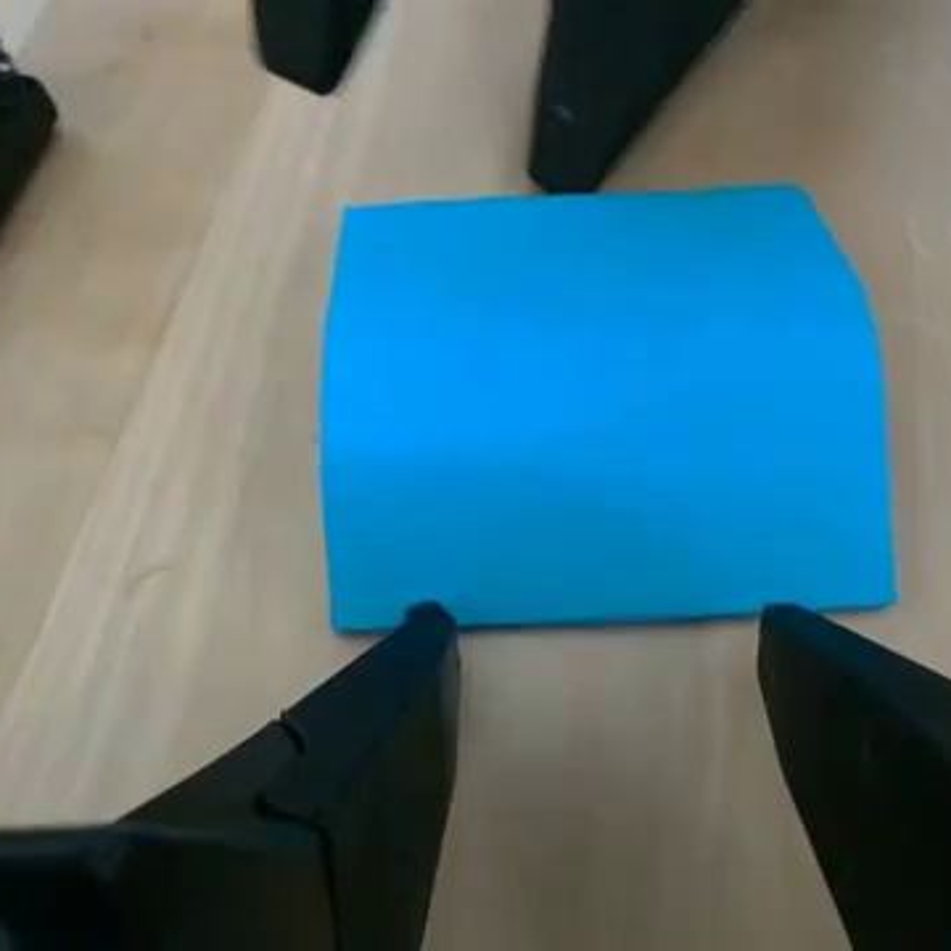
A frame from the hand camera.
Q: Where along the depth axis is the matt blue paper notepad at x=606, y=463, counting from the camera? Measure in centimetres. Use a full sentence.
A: The matt blue paper notepad at x=606, y=463 lies at roughly 11.1 centimetres from the camera.
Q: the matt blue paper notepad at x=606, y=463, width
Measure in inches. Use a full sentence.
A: For the matt blue paper notepad at x=606, y=463, the width is 2.9 inches.
